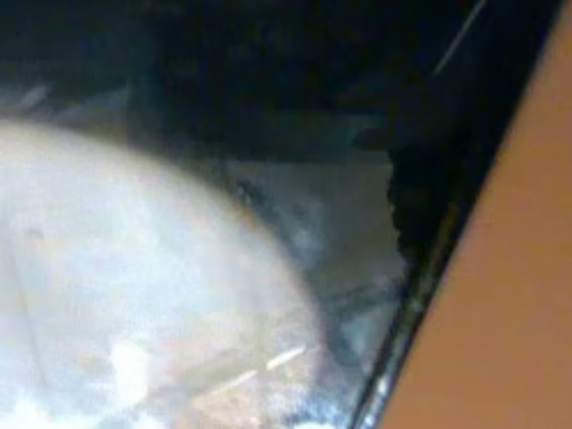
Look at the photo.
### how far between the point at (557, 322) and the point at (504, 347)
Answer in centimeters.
6.3 cm

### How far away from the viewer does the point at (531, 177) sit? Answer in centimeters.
93.5 cm

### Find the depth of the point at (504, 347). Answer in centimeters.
92.3 cm

